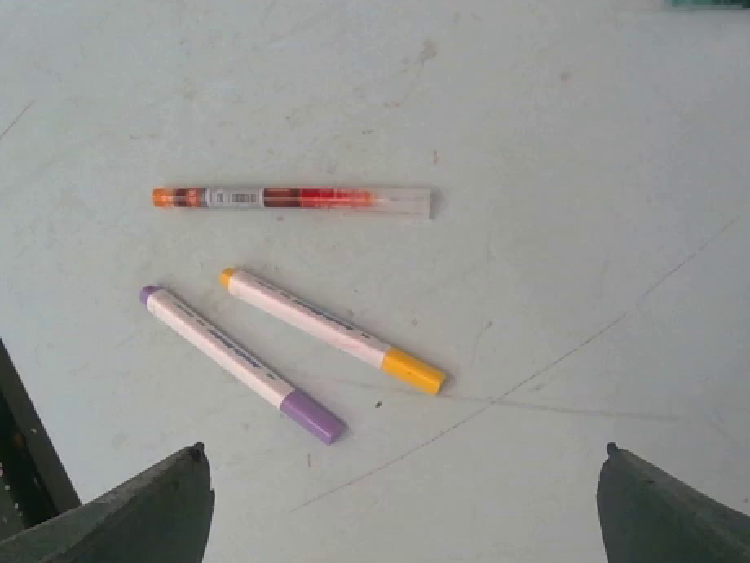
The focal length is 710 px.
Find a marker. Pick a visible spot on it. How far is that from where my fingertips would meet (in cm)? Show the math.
Where the fingertips would meet: pixel (402, 462), depth: about 14.9 cm
Marker: pixel (167, 307), depth: about 35.0 cm
Forward = object depth - fingertip depth = 35.0 - 14.9 = 20.1 cm
Right of the fingertips: about -11.9 cm
Down from the fingertips: about -5.4 cm
Distance = sqrt(forward^2 + right^2 + down^2) = sqrt(20.1^2 + (-11.9)^2 + (-5.4)^2) = 24.0 cm
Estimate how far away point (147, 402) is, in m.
0.359
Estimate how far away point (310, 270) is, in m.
0.357
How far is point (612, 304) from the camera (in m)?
0.345
